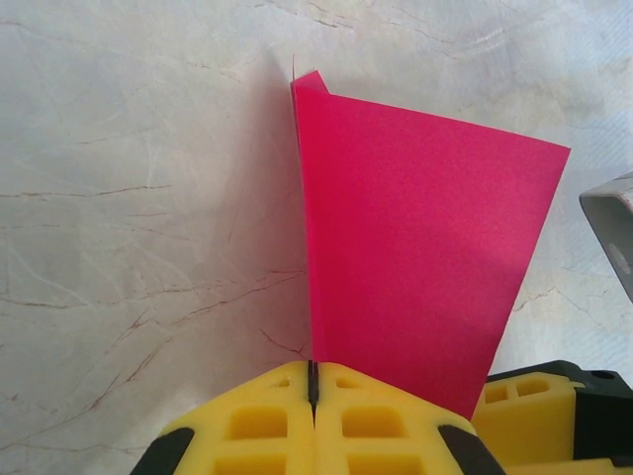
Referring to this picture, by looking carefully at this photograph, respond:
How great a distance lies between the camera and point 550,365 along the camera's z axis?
139mm

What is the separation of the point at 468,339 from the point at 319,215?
71mm

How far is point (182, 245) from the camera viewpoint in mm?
99

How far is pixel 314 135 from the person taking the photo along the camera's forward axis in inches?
4.91

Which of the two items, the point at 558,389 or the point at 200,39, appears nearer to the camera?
the point at 200,39

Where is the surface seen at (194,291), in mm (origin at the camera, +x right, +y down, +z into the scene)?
(-30, 14, 100)

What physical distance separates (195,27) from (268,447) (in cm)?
10.1

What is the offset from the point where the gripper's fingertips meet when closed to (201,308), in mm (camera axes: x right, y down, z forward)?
(-29, -17, 8)

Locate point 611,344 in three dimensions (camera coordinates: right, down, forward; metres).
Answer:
(0.238, 0.084, 0.304)

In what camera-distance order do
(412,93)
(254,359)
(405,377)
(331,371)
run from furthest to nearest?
(412,93)
(405,377)
(254,359)
(331,371)

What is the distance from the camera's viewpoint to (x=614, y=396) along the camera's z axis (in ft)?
0.376

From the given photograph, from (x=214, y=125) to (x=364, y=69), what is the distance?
6.6cm

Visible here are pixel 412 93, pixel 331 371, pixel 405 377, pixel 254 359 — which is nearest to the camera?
pixel 331 371

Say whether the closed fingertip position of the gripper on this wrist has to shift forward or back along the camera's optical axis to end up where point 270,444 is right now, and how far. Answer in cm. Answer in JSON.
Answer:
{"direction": "back", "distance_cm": 3.3}

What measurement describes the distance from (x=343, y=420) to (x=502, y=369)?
163 mm

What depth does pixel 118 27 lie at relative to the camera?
0.090 meters

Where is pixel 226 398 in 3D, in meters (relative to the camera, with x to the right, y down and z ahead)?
(-0.016, 0.030, 0.073)

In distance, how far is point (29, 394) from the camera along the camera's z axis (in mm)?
78

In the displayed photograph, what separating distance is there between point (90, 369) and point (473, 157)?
0.462 feet

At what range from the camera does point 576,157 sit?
266 mm

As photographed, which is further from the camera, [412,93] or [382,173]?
[412,93]

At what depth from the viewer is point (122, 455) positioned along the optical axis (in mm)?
89

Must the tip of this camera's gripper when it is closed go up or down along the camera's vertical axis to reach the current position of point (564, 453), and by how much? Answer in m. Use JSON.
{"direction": "down", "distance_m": 0.031}

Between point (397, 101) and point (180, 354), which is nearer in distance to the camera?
point (180, 354)

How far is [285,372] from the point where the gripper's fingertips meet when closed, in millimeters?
13

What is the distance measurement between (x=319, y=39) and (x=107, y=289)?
0.329 ft

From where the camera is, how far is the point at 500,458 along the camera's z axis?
124 millimetres
